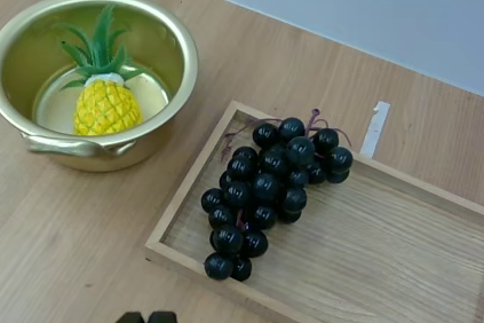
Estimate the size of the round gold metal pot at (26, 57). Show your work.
Real span ~ 15.9 cm
Edges: (40, 2), (156, 149)
Span in the image = sqrt((156 - 40)**2 + (149 - 2)**2) = 187 px
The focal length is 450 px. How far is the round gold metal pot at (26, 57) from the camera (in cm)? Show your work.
Distance = focal length * real span / span in the image = 450 * 15.9 / 187 = 38.3 cm
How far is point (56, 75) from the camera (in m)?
0.413
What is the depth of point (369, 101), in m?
0.439
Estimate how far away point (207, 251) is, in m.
0.349
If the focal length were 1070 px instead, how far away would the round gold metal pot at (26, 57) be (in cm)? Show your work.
Distance = focal length * real span / span in the image = 1070 * 15.9 / 187 = 91.0 cm
